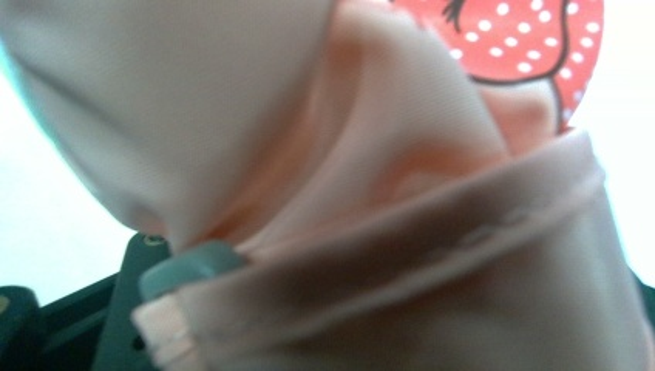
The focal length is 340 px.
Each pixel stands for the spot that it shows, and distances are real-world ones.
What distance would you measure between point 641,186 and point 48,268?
46.2 cm

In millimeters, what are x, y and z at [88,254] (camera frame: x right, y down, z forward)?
(-188, 54, 262)

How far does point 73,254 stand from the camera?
0.863 ft

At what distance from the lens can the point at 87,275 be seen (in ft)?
0.84

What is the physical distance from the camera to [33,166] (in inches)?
11.26

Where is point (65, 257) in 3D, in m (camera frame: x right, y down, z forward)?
(-0.207, 0.057, 0.263)

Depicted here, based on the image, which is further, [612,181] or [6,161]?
[6,161]

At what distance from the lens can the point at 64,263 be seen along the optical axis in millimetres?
261

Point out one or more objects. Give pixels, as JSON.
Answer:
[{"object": "glove", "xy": [348, 155]}]

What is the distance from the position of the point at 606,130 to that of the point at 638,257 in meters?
0.10

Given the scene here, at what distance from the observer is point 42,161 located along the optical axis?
0.29 meters

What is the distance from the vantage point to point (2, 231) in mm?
271

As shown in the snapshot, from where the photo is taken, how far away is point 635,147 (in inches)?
10.29

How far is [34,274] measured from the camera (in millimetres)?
260

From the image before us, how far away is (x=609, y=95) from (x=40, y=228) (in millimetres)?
479

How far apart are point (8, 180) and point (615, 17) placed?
0.55 metres
